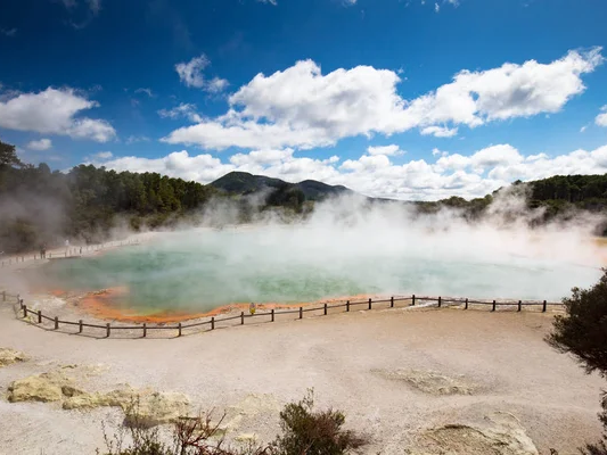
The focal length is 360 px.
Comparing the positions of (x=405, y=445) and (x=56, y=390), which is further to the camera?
(x=56, y=390)

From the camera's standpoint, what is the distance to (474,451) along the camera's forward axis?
20.9 feet

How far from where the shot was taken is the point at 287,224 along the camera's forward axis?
6509cm

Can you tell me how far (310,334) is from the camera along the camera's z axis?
12.6 m

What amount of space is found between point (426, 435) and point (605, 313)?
3777mm

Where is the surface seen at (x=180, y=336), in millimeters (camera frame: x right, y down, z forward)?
(-4428, 3917, 12739)

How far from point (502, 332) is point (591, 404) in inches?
184

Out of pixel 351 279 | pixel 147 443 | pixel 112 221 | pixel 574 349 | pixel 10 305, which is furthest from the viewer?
pixel 112 221

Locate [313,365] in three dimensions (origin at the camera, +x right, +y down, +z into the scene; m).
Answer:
(0.28, 3.90, 10.03)

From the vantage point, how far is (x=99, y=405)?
7726mm

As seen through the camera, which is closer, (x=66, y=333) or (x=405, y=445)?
(x=405, y=445)

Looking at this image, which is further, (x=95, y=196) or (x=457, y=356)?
(x=95, y=196)

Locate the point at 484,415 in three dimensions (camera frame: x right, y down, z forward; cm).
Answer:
(376, 393, 747)

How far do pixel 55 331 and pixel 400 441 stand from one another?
12610mm

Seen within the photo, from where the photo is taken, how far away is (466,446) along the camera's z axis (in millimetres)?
6468

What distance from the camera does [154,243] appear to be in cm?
4221

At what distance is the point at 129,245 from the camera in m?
40.1

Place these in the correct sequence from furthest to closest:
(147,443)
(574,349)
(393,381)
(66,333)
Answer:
1. (66,333)
2. (393,381)
3. (574,349)
4. (147,443)

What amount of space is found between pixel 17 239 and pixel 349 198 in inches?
2153

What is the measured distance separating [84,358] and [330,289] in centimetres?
1367

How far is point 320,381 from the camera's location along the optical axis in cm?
908

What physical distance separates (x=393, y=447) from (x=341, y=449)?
157cm

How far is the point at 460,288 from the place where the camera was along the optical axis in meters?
21.3
